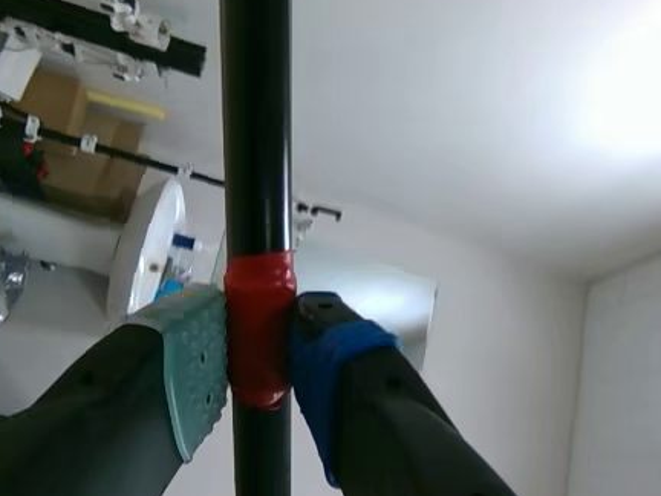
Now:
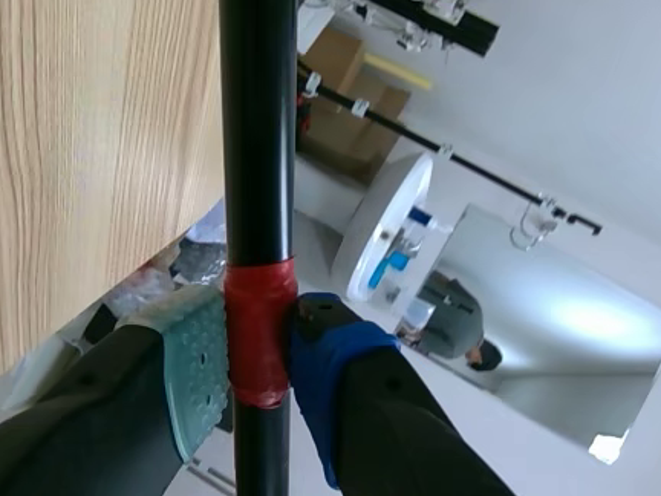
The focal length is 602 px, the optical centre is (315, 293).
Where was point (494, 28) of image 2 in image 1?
[202, 48]
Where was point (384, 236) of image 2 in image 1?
[154, 268]
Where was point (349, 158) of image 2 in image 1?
[97, 198]
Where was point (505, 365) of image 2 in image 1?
hidden
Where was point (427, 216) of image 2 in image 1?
[191, 240]
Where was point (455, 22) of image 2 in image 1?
[163, 47]
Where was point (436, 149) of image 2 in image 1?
[176, 170]
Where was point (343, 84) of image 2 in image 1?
[71, 125]
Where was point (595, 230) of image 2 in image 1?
[337, 216]
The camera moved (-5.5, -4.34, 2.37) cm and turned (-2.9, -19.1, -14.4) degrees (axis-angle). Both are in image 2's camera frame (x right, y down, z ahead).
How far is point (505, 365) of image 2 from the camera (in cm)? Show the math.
In image 1: hidden, so can't triangulate
Depth by eye ≈ 228.3 cm
